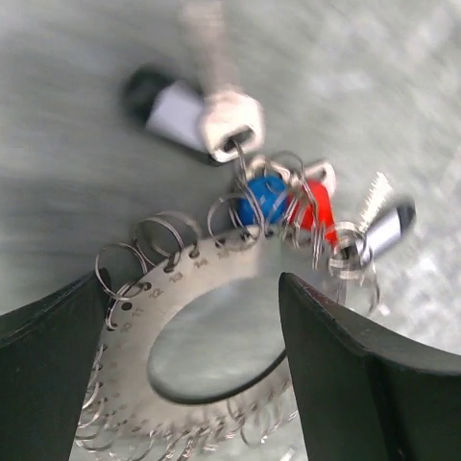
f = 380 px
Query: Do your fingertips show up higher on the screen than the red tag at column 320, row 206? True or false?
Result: False.
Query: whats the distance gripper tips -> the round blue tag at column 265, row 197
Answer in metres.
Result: Approximately 0.045 m.
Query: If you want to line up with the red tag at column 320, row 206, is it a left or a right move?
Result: Pretty sure it's right.
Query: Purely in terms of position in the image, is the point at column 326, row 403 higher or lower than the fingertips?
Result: The point at column 326, row 403 is lower in the image.
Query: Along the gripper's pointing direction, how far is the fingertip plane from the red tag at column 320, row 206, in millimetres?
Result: 36 mm along the approach axis.
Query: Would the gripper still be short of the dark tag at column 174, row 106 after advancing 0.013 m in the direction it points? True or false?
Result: true
